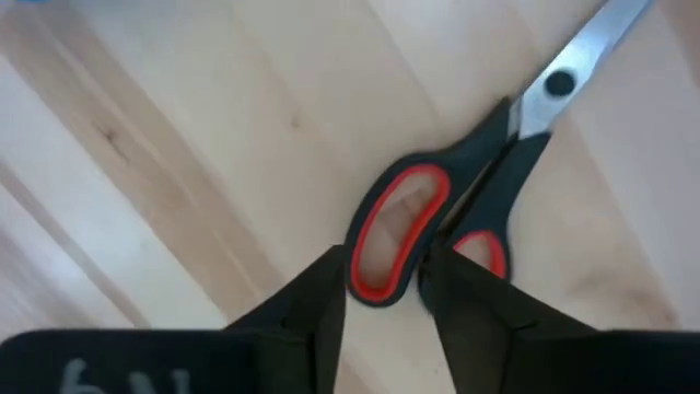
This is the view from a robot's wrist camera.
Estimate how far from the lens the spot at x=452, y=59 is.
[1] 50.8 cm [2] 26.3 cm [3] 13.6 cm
[3]
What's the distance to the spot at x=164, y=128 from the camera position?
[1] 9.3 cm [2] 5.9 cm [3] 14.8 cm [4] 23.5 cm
[3]
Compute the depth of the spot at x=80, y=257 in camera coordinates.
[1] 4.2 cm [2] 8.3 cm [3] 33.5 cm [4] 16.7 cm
[4]
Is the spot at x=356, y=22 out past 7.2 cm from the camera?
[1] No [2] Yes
[2]
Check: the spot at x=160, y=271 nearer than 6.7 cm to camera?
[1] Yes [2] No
[2]
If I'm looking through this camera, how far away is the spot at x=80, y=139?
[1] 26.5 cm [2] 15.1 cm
[2]
